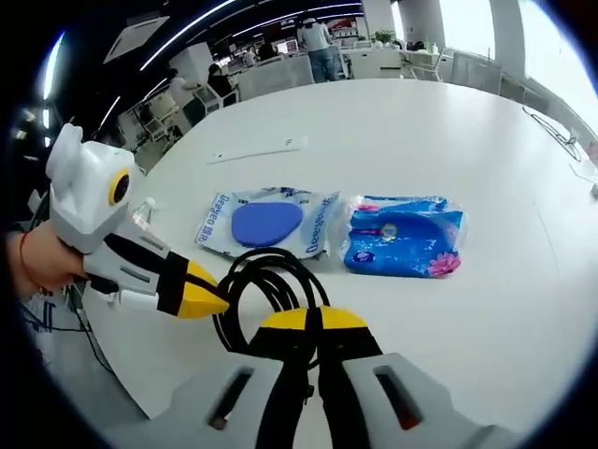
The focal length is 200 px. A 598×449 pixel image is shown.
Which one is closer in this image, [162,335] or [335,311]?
[335,311]

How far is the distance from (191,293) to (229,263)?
12.3cm

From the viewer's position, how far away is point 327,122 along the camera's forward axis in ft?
1.46

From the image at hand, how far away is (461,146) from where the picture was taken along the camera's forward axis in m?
0.29

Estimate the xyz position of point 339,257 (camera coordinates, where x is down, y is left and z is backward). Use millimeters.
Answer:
(44, -35, -217)

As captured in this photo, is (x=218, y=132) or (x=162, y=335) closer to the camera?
(x=162, y=335)

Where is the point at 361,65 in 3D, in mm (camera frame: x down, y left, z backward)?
(-2145, -735, -2083)

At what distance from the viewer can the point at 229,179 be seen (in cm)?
38.3

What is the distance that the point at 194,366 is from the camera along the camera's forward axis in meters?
0.16

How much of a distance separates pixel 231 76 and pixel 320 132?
3.37m

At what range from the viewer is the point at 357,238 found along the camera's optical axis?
211mm

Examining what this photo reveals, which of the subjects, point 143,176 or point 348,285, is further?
point 143,176

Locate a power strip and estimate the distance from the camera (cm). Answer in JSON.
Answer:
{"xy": [257, 149], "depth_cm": 43.6}

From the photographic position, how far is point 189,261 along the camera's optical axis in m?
0.16

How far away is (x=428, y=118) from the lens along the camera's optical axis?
0.38 meters

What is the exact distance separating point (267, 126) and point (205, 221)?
1.179 feet

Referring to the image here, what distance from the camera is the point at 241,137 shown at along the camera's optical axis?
516mm

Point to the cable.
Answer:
(266, 285)

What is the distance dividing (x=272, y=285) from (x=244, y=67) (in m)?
3.71
